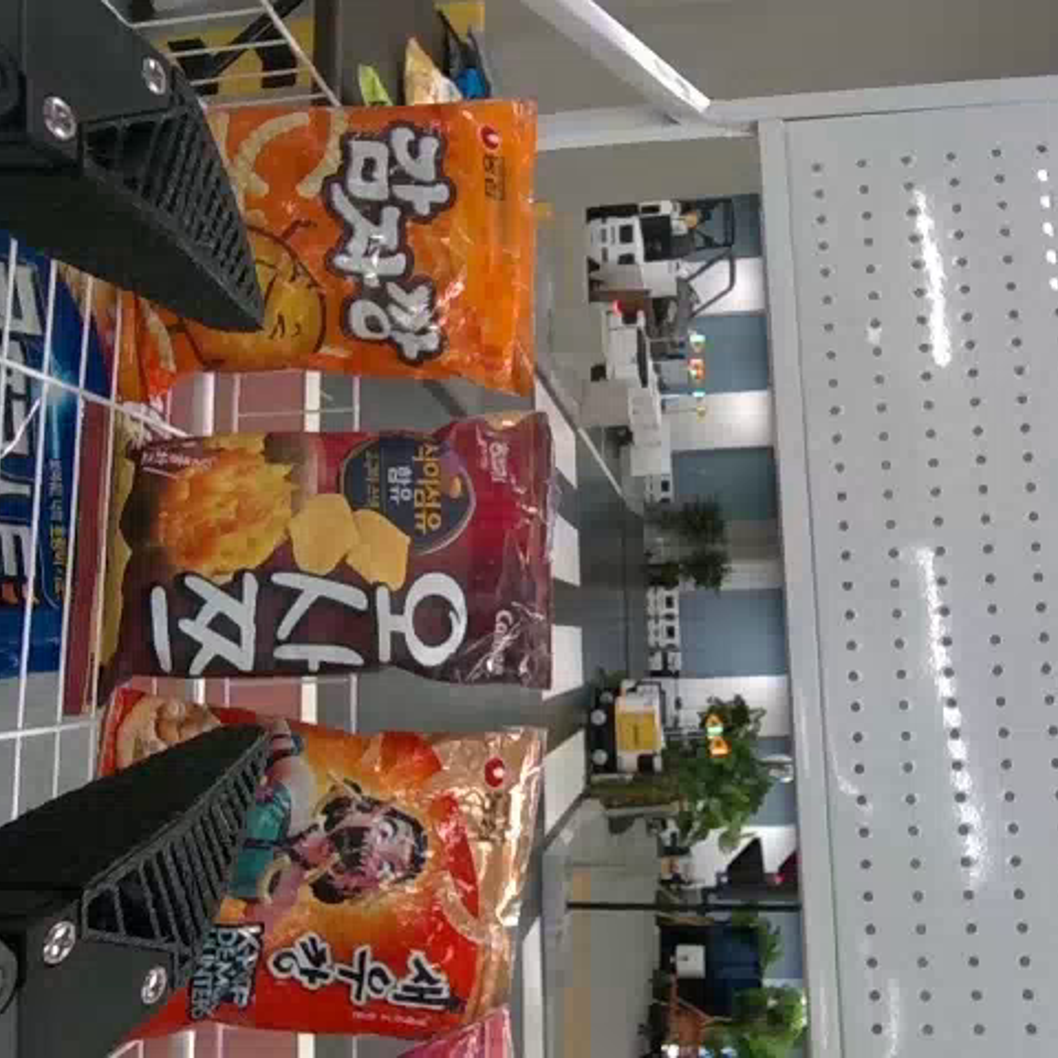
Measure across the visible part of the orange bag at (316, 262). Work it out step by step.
Actual size ≈ 13.7 cm
Endpoints: (314, 109), (319, 369)
Apparent size = √((319 − 314)² + (369 − 109)²) = 260 px
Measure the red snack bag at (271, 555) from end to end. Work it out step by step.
Actual size ≈ 22.0 cm
Endpoints: (108, 559), (547, 550)
Apparent size = √((547 − 108)² + (559 − 550)²) = 439 px
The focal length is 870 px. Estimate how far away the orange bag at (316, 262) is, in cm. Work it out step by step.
Distance = focal length × actual size / apparent size = 870 × 13.7 / 260 = 45.8 cm
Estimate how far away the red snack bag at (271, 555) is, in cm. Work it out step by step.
Distance = focal length × actual size / apparent size = 870 × 22.0 / 439 = 43.6 cm
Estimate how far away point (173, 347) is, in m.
0.457
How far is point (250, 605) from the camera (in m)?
0.423
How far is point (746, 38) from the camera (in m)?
1.914
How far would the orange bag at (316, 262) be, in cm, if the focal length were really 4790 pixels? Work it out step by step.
Distance = focal length × actual size / apparent size = 4790 × 13.7 / 260 = 252.4 cm
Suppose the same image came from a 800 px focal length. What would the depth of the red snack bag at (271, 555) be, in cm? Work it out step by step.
Distance = focal length × actual size / apparent size = 800 × 22.0 / 439 = 40.1 cm
